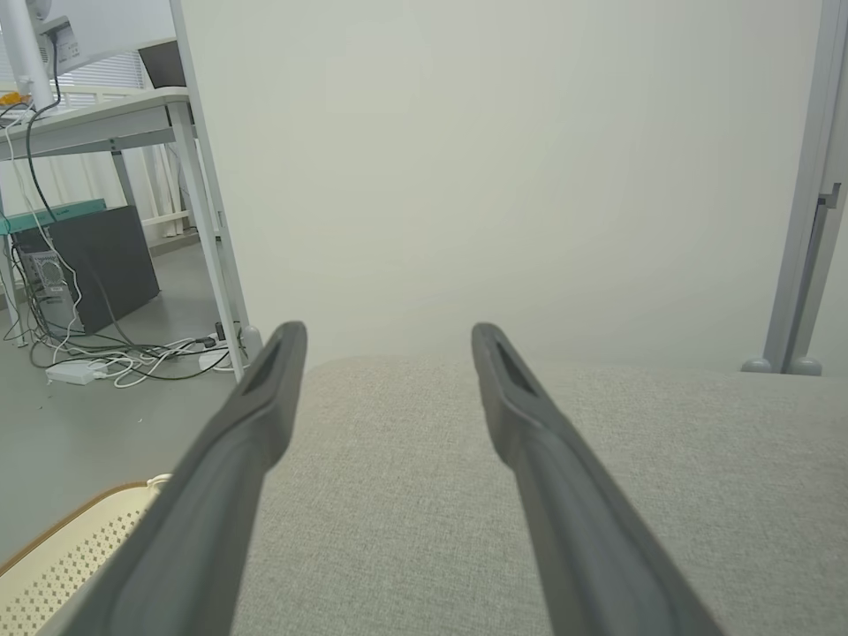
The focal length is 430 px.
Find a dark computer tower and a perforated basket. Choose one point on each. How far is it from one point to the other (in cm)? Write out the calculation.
Dark computer tower: pixel (98, 239), depth ≈ 174.6 cm
Perforated basket: pixel (11, 603), depth ≈ 50.1 cm
Gap in the image plane ≈ 99.9 cm
Depth gap = 174.6 - 50.1 = 124.5 cm
Distance = sqrt(gap in the image plane^2 + depth gap^2) = sqrt(99.9^2 + 124.5^2) = 159.6 cm
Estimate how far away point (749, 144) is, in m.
0.58
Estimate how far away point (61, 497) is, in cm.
90.4
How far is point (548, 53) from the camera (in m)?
0.62
